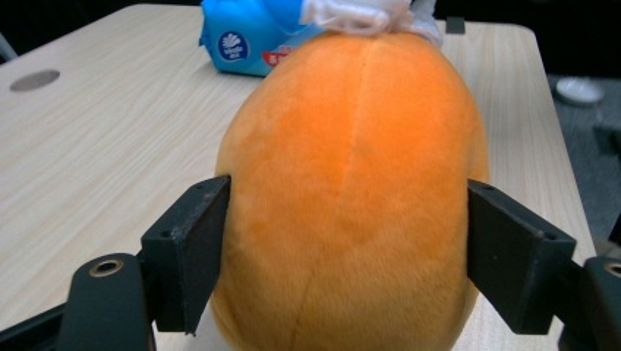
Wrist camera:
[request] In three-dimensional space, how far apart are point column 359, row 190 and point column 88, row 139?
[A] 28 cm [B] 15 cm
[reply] A
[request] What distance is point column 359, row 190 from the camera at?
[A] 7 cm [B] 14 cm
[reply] A
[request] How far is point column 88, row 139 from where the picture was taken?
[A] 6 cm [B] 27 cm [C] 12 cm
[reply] B
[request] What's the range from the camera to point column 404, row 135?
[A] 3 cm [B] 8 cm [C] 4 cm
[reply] B
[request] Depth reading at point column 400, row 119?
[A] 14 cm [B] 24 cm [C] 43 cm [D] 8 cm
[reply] D
